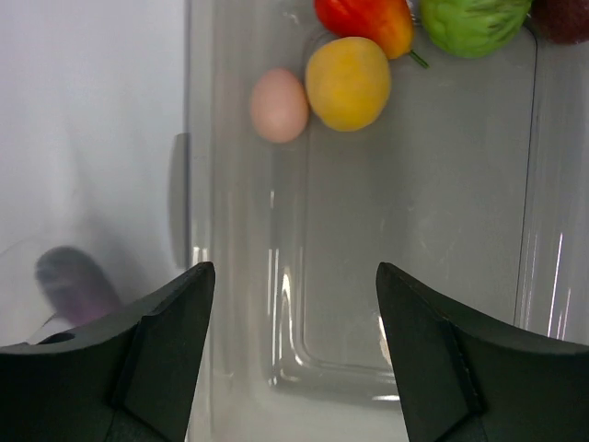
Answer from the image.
Query: When the gripper slides sideways to push the red fruit seen at 561,20, which side of the gripper leads, left or right, from the camera's view?
Result: Right.
Query: If this photo were rotated 90 degrees counterclockwise, would the red fruit seen at 561,20 end up nearer the bottom or top?
Result: Top.
Query: Which is safer from a crop that removes the top part of the photo, the pink egg seen at 279,105 or the red fruit seen at 561,20?
Result: The pink egg.
Query: Ranking the objects by how close they appear to the image's bottom edge, closest first, does the pink egg seen at 279,105 rank above the red fruit seen at 561,20?
Result: Yes.
